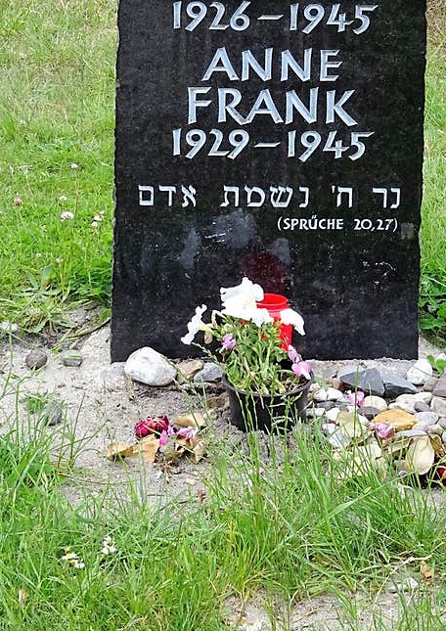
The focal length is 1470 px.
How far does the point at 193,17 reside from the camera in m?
4.59

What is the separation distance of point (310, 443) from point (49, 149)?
9.17 feet

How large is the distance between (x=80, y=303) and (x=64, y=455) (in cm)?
107

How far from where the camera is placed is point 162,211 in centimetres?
478

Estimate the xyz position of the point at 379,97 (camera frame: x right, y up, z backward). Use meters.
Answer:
(0.51, 0.70, -4.69)

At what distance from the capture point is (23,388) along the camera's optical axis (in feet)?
15.4

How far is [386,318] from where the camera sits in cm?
492

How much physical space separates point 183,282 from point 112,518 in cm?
117

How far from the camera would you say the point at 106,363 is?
4.93m

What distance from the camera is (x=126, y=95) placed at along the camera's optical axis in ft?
15.2

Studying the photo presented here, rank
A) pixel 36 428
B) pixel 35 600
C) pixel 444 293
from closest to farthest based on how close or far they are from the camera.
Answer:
pixel 35 600
pixel 36 428
pixel 444 293

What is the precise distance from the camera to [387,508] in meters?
3.92

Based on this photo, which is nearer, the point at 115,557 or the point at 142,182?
the point at 115,557

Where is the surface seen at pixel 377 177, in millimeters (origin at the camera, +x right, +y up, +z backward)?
(503, 451, -4768)

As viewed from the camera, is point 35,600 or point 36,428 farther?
point 36,428

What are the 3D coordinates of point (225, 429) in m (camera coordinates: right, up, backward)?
(0.01, -0.35, -4.51)

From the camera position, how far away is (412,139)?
15.5 ft

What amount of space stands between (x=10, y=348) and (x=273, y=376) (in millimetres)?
989

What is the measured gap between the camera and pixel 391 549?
3893 mm

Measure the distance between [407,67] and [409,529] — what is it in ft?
5.19

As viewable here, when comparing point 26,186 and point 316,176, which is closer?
point 316,176

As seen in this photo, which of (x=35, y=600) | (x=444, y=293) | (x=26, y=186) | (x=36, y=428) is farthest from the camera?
(x=26, y=186)

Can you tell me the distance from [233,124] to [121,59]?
1.35 feet
